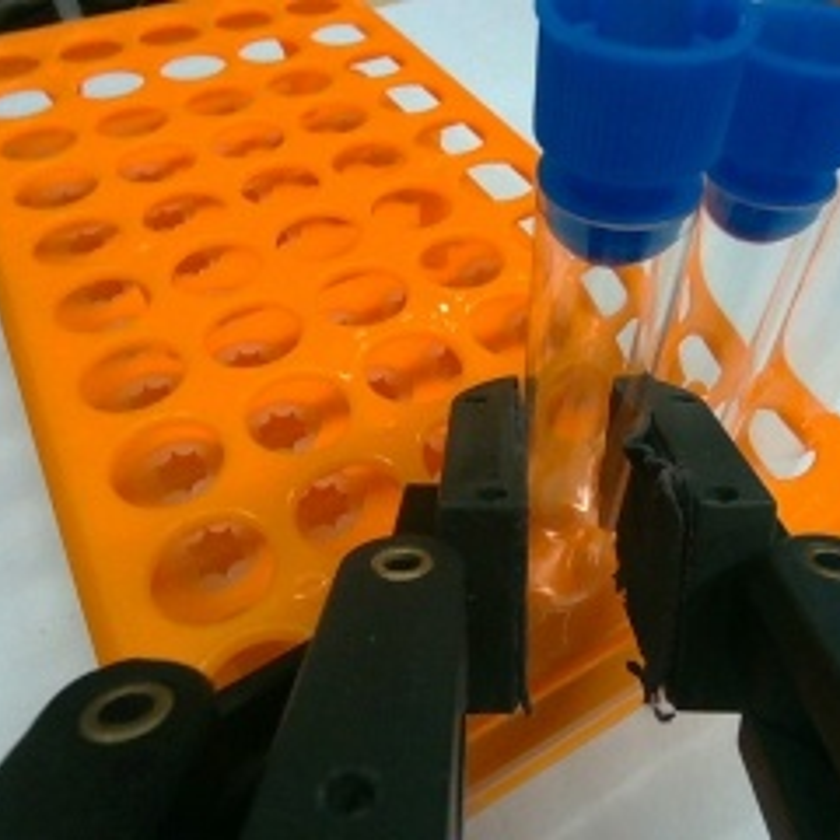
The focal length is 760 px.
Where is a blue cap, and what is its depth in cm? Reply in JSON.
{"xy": [638, 57], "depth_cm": 4.5}
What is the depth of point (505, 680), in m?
0.081
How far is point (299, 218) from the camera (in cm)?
16.9
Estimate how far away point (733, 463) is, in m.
0.081
